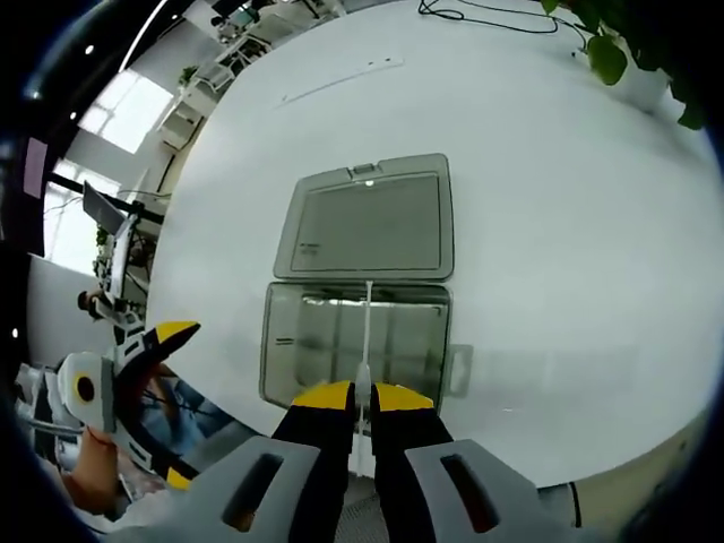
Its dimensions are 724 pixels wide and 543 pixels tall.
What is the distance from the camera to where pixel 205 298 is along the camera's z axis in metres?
0.337

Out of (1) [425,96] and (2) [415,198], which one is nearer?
(2) [415,198]

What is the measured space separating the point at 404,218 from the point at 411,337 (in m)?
0.101

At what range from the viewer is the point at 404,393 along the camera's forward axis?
98mm

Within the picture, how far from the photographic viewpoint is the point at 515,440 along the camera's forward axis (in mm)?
137

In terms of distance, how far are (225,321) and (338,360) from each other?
19.5 cm

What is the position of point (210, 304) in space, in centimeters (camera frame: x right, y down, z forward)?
(-24.3, 4.5, 32.5)

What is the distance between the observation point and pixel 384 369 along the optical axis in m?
0.199

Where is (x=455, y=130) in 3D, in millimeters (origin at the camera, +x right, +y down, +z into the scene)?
(103, -163, 216)

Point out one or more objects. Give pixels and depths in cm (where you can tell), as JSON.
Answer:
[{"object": "divider", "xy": [367, 327]}, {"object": "box", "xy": [274, 339], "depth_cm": 21.3}]

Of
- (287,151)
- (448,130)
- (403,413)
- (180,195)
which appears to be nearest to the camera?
(403,413)

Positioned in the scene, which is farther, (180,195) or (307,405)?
(180,195)

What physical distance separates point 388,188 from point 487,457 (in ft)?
0.693

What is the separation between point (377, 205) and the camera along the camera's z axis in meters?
0.210

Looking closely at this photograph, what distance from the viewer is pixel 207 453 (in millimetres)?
196

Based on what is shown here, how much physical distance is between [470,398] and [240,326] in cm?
28.2

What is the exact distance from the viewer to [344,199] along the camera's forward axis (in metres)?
0.226

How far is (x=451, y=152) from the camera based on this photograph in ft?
0.701
